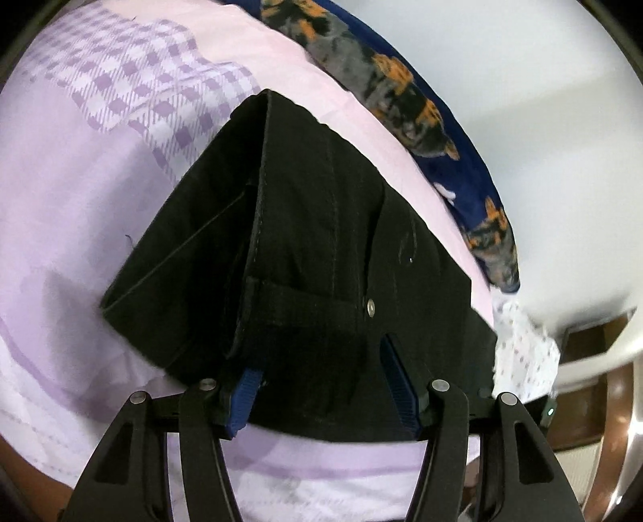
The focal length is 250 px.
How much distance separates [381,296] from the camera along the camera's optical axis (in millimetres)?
176

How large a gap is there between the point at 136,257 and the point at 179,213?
0.033m

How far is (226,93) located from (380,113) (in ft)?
0.937

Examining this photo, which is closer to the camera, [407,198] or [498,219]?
[407,198]

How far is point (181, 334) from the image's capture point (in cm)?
9.9

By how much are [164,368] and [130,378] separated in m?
0.019

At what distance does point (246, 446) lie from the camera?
108mm

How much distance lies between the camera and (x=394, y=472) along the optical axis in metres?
0.190

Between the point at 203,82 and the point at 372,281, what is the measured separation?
0.670ft

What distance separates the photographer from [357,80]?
0.294 meters

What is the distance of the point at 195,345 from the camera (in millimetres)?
103

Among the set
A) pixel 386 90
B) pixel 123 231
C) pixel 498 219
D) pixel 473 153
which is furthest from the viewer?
pixel 498 219

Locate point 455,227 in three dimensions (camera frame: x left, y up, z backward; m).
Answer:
(-0.309, 0.101, -0.512)

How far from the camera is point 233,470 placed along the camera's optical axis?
9.7 cm

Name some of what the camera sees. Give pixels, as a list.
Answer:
- pale lilac bed sheet (72, 209)
- black pants (314, 225)

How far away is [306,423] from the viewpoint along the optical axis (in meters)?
0.134

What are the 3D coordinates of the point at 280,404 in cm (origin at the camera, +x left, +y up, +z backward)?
(2.4, -7.7, -12.5)

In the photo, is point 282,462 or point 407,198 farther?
point 407,198
